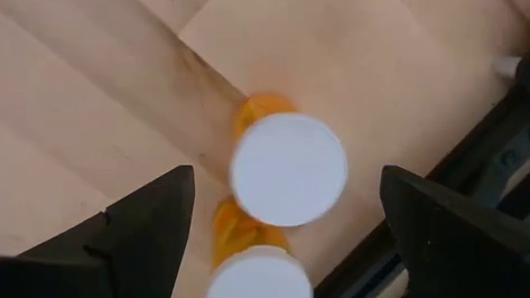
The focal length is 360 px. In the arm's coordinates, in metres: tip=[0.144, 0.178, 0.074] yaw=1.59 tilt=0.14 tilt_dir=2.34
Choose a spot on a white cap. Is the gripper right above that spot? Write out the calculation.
White cap: pixel (288, 166)
Spot straight below the gripper: (280, 149)
Offset right in the picture ≈ 0.004 m
Offset up in the picture ≈ -0.007 m
Picture right, in the arm's axes = (cos(yaw), sin(yaw)) = (cos(1.59), sin(1.59)) = (-0.019, 1.000)
Picture up, in the arm's axes = (-sin(yaw), cos(yaw)) = (-1.000, -0.019)
Move = offset right · picture right + offset up · picture up = 0.004 · (-0.019, 1.000) + (-0.007) · (-1.000, -0.019) = (0.007, 0.004) m
Goal = tip + move = (0.144, 0.178) + (0.007, 0.004) = (0.151, 0.182) m
Length of the move = √(0.007² + 0.004²) = 0.008 m
Lined up (within 0.02 m)? 0.008 < 0.02, so yes
